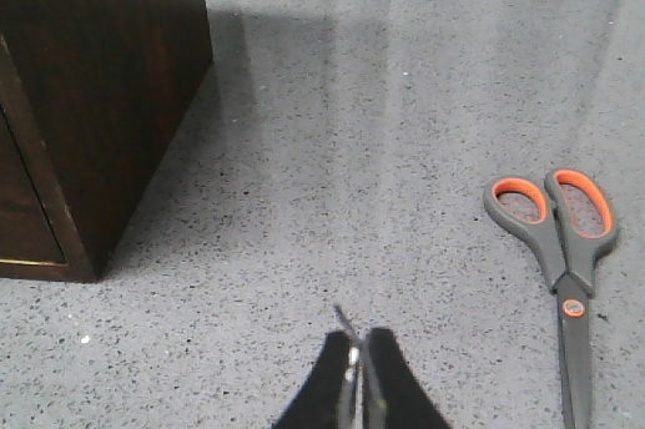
To drag the scissors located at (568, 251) toward the centre of the photo, which way should it be pulled, left or right?
Answer: Left.
If I poke the drawer located at (3, 220) on its left side, will it slide toward the centre of the photo?
Answer: Yes.
Turn this picture through a half turn: is the scissors then on the right or left of it?
Answer: Left.
